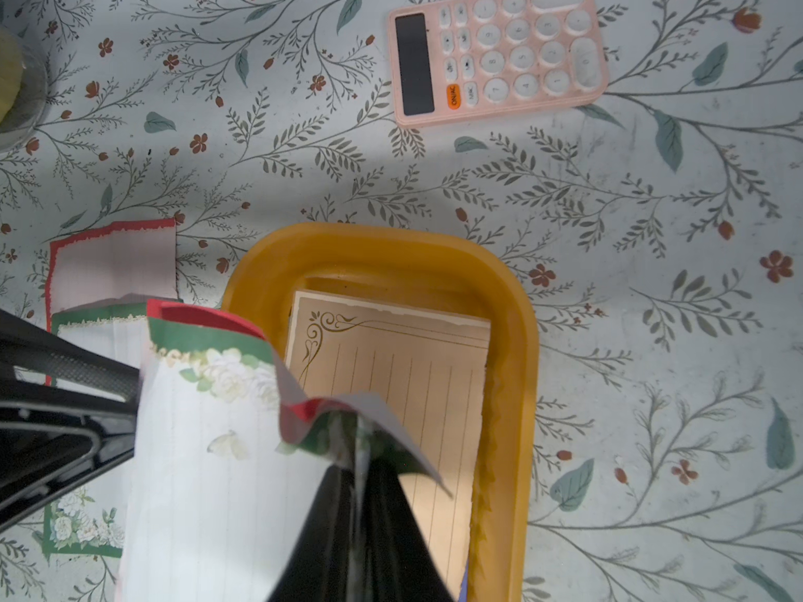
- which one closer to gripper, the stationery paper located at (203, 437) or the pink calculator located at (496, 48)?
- The stationery paper
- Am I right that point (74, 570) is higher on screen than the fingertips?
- No
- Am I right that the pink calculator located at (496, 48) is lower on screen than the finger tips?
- No
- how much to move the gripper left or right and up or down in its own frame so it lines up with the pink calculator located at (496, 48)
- Right by 89 mm / up by 117 mm
